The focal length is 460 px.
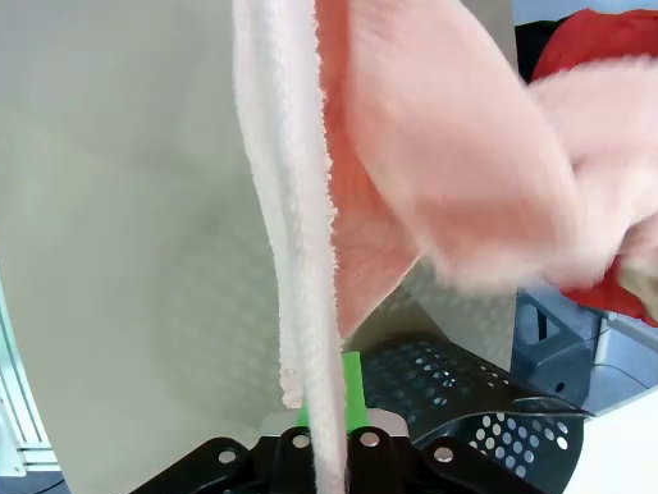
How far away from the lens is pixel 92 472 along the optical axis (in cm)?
47.4

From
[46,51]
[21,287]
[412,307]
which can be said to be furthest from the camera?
[412,307]

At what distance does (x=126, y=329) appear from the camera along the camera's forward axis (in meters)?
0.452

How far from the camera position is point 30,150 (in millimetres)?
390

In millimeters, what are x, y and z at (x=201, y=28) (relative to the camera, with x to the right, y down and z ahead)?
(-123, -215, 408)

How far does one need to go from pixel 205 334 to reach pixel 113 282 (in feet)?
0.369

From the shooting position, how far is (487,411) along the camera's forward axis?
1.041ft

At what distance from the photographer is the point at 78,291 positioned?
431 mm

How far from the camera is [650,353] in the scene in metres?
1.713

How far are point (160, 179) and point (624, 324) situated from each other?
77.60 inches

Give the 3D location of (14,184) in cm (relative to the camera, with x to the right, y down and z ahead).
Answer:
(-31.8, -6.6, 39.2)

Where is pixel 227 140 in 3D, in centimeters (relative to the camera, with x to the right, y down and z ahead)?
(-9.9, -10.5, 43.7)

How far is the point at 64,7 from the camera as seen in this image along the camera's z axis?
367 millimetres

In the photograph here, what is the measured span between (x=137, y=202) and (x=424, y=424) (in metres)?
0.333

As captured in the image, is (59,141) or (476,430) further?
(476,430)

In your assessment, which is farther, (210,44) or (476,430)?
(476,430)

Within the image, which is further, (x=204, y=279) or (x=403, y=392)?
(x=204, y=279)

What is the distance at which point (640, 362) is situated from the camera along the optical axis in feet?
5.665

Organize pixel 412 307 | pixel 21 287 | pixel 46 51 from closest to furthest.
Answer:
pixel 46 51
pixel 21 287
pixel 412 307

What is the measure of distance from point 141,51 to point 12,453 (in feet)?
2.102

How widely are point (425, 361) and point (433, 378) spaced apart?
43 mm

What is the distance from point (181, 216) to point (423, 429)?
299mm

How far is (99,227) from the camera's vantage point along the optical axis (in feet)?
1.391
